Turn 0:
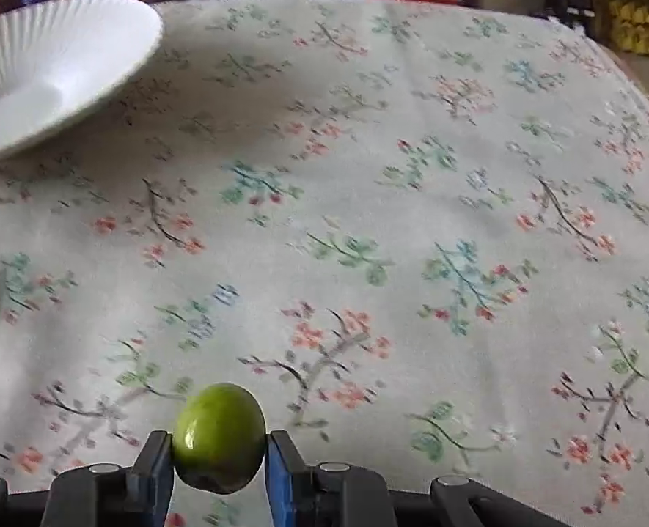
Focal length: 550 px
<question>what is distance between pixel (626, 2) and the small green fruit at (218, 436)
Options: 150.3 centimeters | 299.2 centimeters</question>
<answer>150.3 centimeters</answer>
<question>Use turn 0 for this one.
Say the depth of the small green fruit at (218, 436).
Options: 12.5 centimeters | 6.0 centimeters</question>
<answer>12.5 centimeters</answer>
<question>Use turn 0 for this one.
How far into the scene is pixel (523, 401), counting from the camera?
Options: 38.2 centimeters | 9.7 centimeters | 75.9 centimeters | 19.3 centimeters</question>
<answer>19.3 centimeters</answer>
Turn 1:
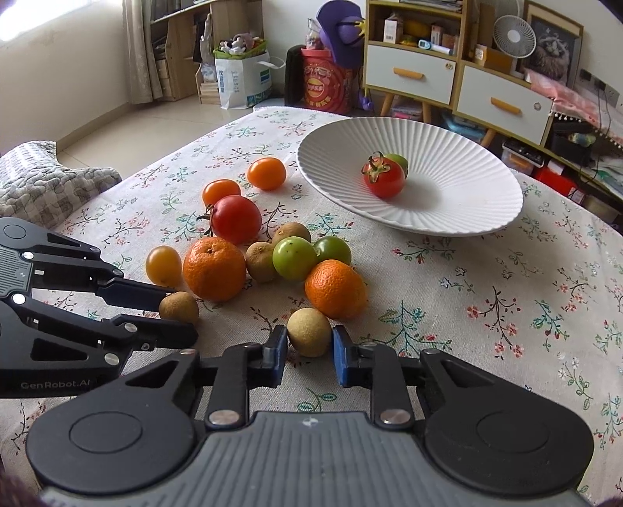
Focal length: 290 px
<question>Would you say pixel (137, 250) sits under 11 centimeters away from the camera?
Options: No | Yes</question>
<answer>No</answer>
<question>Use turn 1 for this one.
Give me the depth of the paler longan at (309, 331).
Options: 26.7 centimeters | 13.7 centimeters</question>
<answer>13.7 centimeters</answer>
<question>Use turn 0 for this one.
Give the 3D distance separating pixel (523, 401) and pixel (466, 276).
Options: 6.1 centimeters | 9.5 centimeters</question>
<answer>6.1 centimeters</answer>
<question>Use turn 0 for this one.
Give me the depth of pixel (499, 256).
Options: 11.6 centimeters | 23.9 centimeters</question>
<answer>23.9 centimeters</answer>
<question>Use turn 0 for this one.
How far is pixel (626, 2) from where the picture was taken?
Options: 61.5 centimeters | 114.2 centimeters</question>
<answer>114.2 centimeters</answer>
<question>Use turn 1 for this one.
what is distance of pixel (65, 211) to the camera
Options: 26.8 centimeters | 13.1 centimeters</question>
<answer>26.8 centimeters</answer>
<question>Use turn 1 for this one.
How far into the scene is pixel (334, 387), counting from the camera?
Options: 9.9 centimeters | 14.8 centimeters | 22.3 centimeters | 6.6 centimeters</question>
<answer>14.8 centimeters</answer>
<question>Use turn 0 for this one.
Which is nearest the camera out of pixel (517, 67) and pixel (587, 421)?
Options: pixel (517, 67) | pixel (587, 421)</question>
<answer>pixel (587, 421)</answer>
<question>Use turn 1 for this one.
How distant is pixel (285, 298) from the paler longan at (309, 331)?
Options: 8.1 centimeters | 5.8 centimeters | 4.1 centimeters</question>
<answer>5.8 centimeters</answer>
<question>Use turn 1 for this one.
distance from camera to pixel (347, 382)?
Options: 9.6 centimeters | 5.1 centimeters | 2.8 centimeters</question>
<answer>9.6 centimeters</answer>
